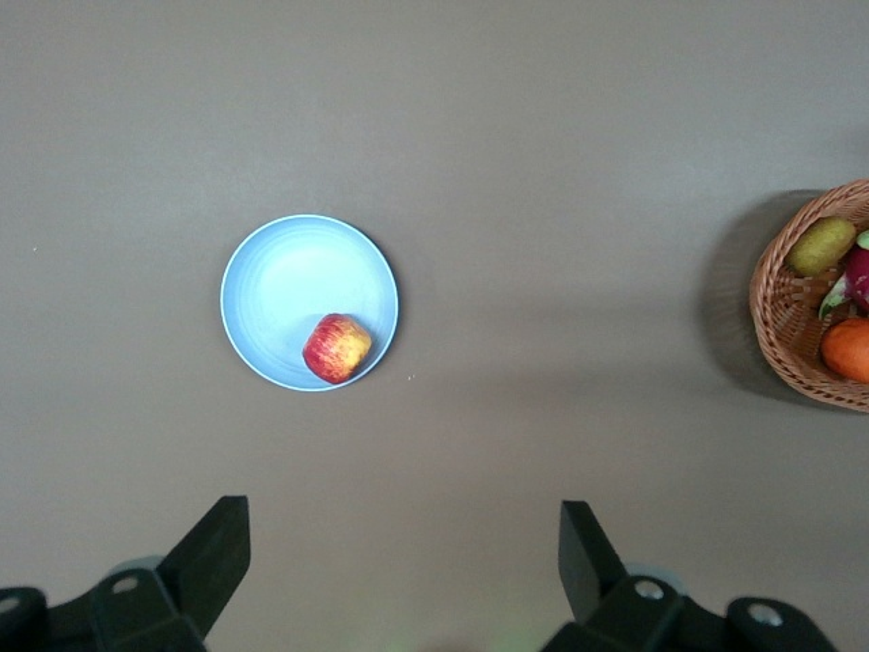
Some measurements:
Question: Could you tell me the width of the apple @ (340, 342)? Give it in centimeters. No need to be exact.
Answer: Approximately 6 cm.

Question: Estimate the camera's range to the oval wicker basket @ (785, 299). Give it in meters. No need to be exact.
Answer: Approximately 0.61 m.

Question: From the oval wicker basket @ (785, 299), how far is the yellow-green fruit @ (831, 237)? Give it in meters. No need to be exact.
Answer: Approximately 0.09 m.

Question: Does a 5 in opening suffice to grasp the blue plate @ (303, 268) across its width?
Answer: No.

